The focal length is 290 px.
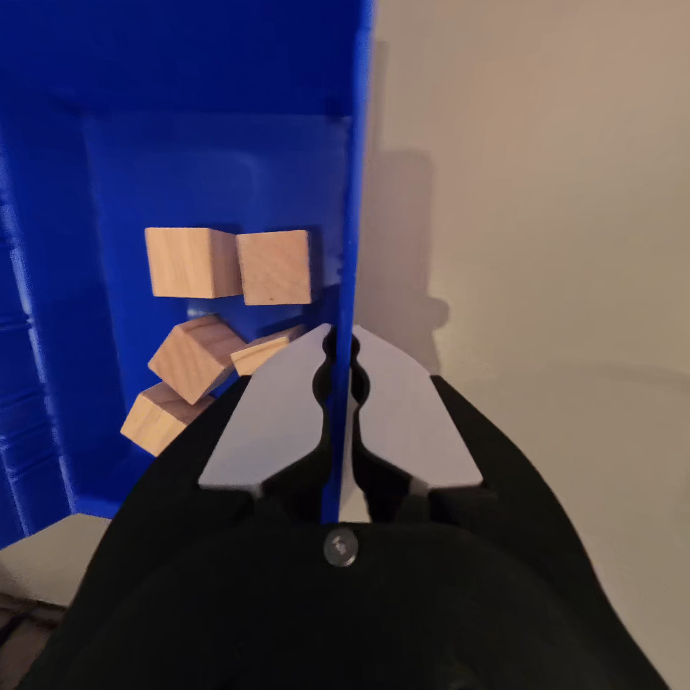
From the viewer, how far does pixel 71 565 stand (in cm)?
31.9

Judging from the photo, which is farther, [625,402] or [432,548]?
[625,402]

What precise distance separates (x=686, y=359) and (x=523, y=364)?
93 millimetres

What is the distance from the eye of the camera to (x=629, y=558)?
8.62 inches

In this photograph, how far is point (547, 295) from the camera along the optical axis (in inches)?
7.12

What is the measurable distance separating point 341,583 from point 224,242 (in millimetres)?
176

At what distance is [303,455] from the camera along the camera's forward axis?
70 mm

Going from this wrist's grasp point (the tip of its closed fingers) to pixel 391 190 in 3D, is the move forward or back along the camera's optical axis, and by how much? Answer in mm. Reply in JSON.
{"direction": "forward", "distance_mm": 32}

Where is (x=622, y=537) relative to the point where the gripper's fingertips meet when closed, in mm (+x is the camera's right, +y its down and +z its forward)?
(208, 149, 70)

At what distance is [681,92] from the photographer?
0.148 meters

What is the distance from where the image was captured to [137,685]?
37mm

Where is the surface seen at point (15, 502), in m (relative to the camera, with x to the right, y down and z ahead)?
(-0.210, 0.100, 0.184)

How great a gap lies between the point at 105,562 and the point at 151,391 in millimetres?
171

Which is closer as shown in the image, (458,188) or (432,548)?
(432,548)

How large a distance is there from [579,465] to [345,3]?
285mm

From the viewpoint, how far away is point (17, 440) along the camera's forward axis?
18.1cm

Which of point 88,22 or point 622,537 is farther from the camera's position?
point 622,537

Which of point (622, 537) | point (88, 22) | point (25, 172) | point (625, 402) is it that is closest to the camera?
point (88, 22)

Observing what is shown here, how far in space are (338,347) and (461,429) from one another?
0.159ft

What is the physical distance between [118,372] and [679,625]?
49.0 centimetres

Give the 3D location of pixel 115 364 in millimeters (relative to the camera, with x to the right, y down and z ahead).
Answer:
(-184, 16, 232)

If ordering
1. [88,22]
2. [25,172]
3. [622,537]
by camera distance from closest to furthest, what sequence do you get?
[88,22] < [25,172] < [622,537]

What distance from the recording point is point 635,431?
0.194 metres

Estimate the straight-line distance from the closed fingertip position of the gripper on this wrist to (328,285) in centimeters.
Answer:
5.8

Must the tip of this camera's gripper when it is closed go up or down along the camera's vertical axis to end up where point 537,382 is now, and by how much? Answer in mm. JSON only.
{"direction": "down", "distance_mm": 31}

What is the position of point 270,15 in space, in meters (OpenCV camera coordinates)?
(-0.029, -0.126, 0.111)

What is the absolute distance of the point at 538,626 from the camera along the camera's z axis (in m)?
0.042
